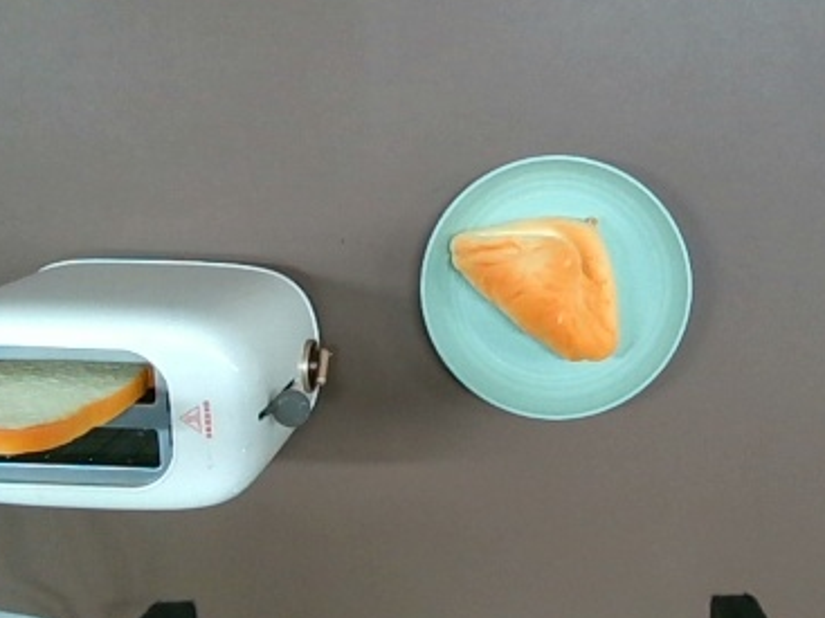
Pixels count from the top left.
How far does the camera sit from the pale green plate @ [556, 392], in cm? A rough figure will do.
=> Approximately 66 cm
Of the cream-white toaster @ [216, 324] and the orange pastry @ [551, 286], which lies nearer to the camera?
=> The cream-white toaster
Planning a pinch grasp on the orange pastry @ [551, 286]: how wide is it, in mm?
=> Approximately 102 mm
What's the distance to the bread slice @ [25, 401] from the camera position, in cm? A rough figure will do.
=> Approximately 49 cm
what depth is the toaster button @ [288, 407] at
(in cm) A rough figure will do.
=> Approximately 54 cm
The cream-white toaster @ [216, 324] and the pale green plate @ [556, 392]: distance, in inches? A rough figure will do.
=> Approximately 10 in
